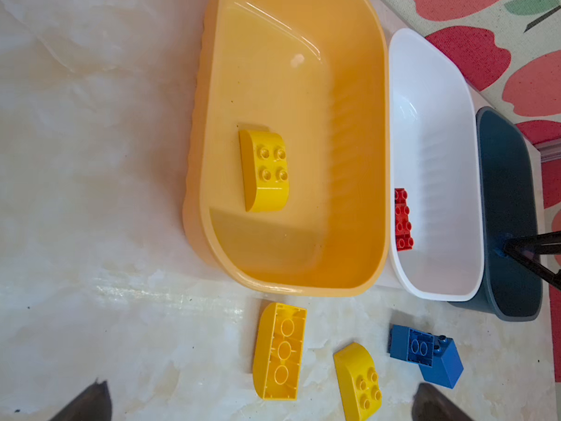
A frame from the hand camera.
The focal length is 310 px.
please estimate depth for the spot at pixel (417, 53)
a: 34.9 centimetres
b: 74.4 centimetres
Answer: a
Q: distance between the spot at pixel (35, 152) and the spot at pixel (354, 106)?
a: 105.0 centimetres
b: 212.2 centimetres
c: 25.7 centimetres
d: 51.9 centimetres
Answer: c
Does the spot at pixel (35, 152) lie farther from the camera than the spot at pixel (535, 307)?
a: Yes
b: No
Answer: b
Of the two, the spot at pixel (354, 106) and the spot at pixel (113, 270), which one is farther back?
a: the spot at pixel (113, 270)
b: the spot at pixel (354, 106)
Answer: b
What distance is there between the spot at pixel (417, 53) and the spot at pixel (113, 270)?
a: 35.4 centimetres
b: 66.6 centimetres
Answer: a
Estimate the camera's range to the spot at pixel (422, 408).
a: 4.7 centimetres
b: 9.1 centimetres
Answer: b
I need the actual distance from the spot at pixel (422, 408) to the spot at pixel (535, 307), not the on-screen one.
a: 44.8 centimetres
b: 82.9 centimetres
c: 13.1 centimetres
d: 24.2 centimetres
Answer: a
